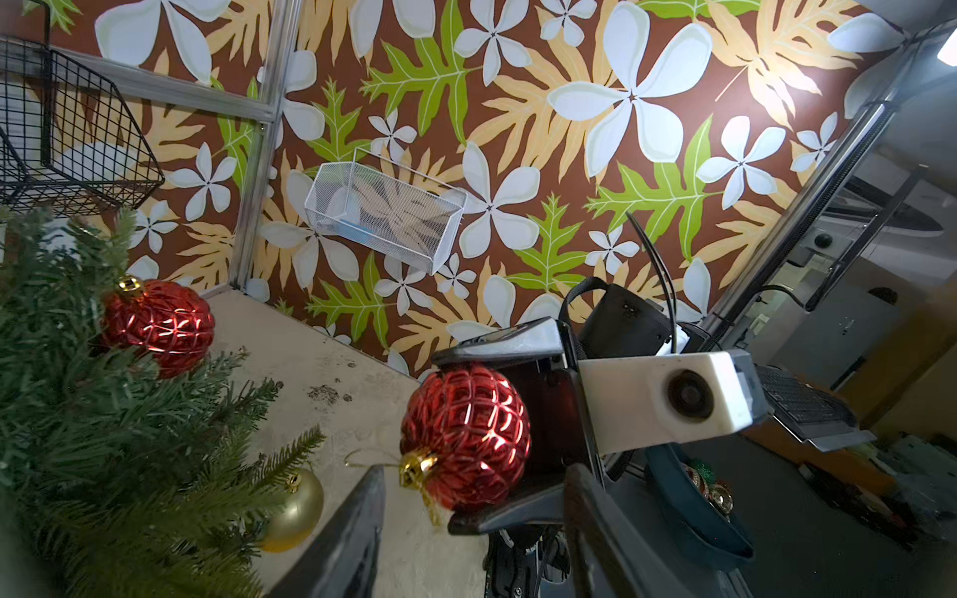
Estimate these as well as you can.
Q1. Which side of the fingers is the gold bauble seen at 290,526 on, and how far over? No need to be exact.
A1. Left by 0.14 metres.

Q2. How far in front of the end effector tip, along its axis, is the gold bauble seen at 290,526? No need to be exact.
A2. Approximately 0.09 metres.

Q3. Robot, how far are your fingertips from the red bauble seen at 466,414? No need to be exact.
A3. Approximately 0.03 metres.

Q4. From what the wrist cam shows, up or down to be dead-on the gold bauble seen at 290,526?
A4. Down.

